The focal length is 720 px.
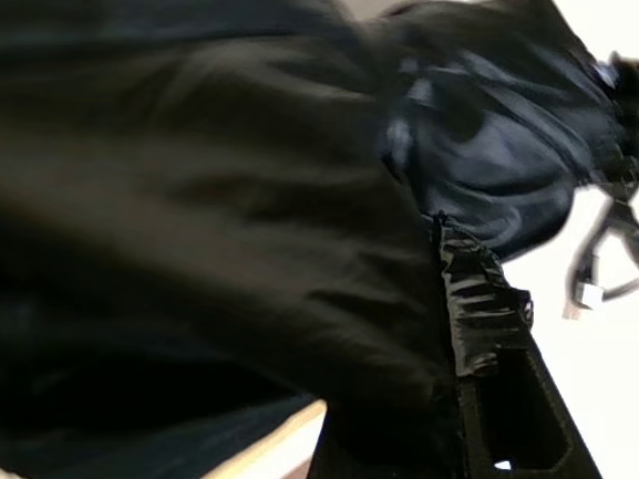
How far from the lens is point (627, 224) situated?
1.178 ft

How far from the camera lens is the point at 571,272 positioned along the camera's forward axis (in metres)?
0.36

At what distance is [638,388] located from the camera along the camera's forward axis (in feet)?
1.40

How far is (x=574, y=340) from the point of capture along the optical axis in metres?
0.38

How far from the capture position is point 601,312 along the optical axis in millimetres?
381

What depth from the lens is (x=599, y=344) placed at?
393 mm

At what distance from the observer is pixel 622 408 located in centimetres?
42.9
